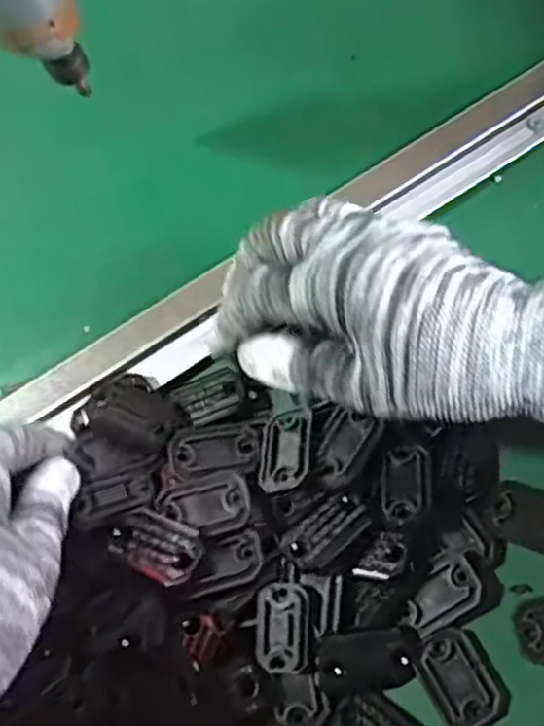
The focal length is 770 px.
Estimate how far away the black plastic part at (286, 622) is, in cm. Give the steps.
Opposite edges: (284, 582), (282, 674)
True span: about 4.0 cm
Span in pixels = sqrt((284 - 282)^2 + (674 - 582)^2) = 92 px
Depth = focal length * true span / span in pixels = 770 * 4.0 / 92 = 33.5 cm
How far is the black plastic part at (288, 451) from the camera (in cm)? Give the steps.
Opposite edges: (287, 411), (283, 492)
True span: about 3.8 cm
Span in pixels = sqrt((287 - 283)^2 + (492 - 411)^2) = 81 px
Depth = focal length * true span / span in pixels = 770 * 3.8 / 81 = 36.1 cm
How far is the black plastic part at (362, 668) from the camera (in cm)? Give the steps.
Opposite edges: (317, 665), (419, 650)
True span: about 4.4 cm
Span in pixels = sqrt((419 - 317)^2 + (665 - 650)^2) = 103 px
Depth = focal length * true span / span in pixels = 770 * 4.4 / 103 = 32.9 cm
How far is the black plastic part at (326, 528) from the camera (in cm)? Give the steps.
Opposite edges: (294, 562), (364, 504)
True span: about 4.0 cm
Span in pixels = sqrt((364 - 294)^2 + (562 - 504)^2) = 91 px
Depth = focal length * true span / span in pixels = 770 * 4.0 / 91 = 33.8 cm
